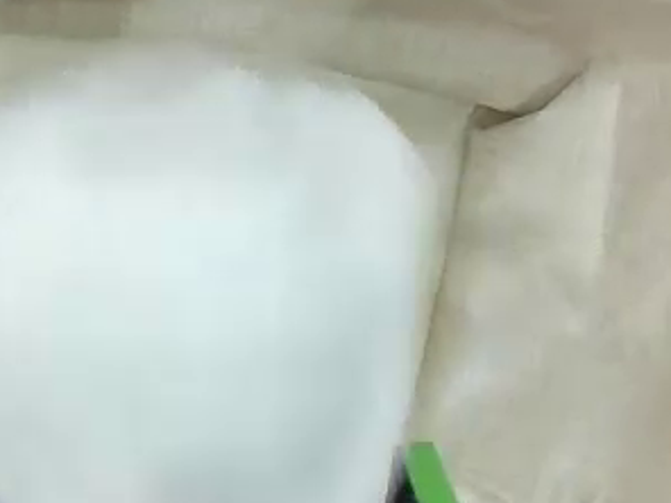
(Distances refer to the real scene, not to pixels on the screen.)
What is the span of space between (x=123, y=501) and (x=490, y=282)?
0.454 ft

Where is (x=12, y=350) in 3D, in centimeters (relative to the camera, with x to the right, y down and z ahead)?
(-4.9, 1.5, 11.8)

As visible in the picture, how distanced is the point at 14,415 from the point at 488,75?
0.147 metres

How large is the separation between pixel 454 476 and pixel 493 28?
0.467 feet

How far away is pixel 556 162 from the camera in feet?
0.716

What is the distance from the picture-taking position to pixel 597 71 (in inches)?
8.11

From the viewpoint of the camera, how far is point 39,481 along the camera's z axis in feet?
0.413

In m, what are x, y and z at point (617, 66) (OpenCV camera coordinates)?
(0.073, -0.047, 0.200)

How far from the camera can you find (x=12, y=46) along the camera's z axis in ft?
0.581

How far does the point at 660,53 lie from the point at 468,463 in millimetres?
138

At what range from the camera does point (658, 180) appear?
197 mm

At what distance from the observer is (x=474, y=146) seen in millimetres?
232

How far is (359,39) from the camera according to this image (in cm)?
19.0

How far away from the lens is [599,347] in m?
0.218

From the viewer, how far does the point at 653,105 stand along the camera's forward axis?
7.67 inches

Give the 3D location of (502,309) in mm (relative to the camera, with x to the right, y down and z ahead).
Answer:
(49, 17, 237)
